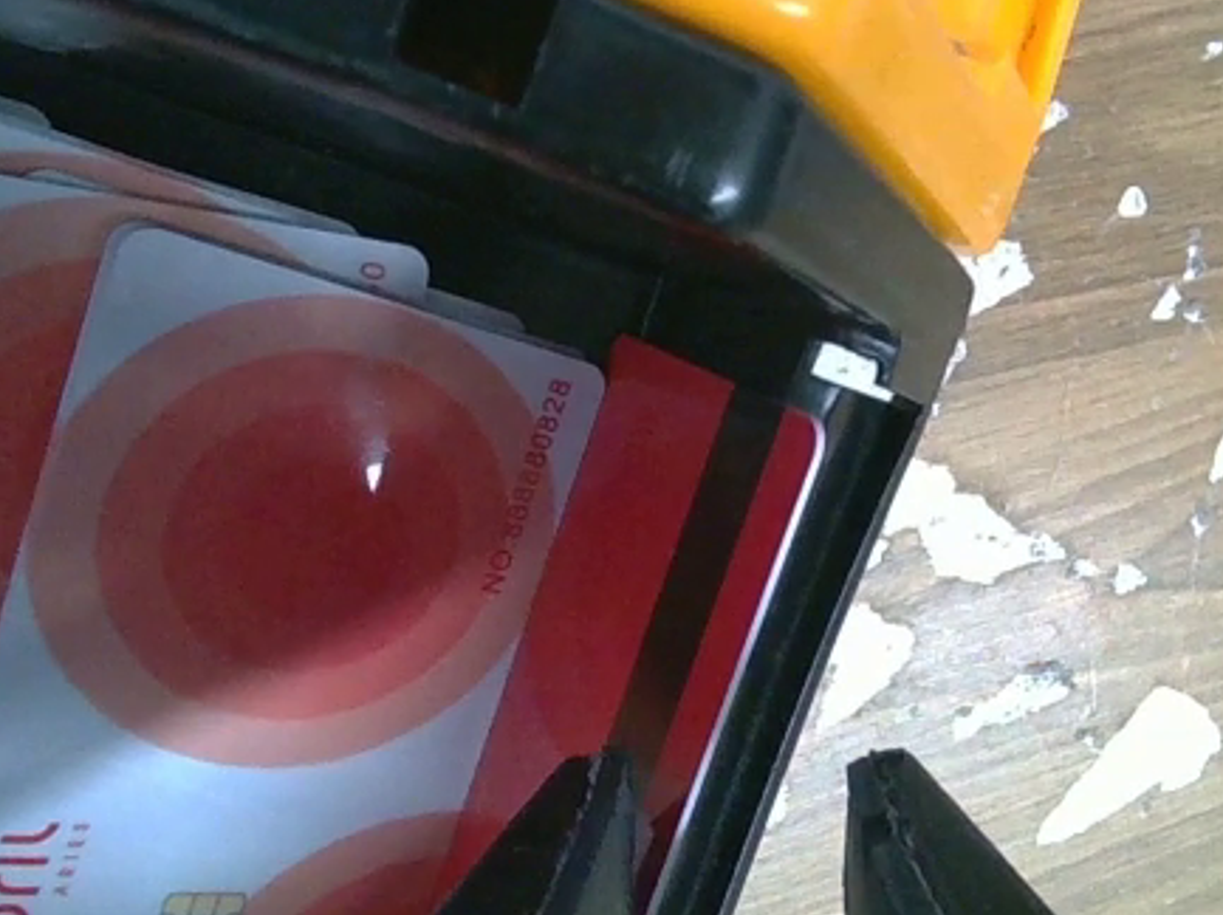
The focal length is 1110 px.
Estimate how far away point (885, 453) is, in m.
0.11
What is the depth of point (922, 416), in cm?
11.4
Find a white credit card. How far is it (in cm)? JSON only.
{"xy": [303, 484], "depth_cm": 11.6}
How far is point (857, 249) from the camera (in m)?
0.08
